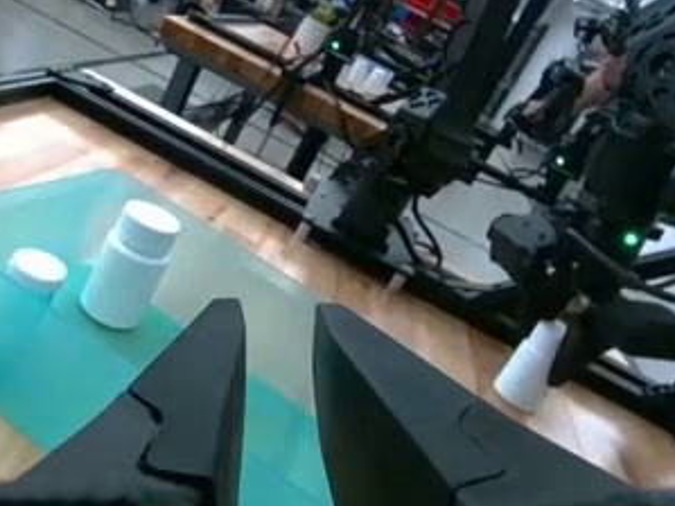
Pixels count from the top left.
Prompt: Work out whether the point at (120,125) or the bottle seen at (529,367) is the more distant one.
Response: The point at (120,125)

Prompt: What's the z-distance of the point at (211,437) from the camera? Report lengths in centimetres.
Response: 6.6 cm

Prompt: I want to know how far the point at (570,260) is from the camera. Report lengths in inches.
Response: 22.6 in

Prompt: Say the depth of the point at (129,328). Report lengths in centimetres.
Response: 44.3 cm

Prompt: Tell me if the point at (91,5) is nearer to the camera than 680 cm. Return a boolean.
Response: True

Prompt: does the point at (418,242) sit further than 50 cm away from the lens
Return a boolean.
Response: True

